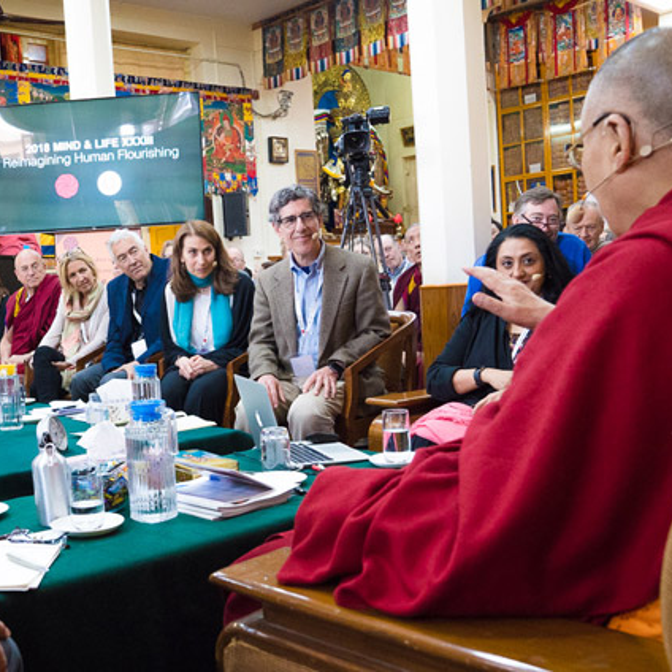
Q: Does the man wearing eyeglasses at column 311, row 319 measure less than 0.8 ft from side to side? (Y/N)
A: N
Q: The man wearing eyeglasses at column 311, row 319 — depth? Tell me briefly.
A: 12 ft or so.
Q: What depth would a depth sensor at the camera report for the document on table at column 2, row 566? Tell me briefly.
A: 6 ft, roughly.
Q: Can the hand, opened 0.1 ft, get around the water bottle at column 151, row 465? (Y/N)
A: N
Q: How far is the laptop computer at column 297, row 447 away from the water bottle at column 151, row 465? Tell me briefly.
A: About 2 ft.
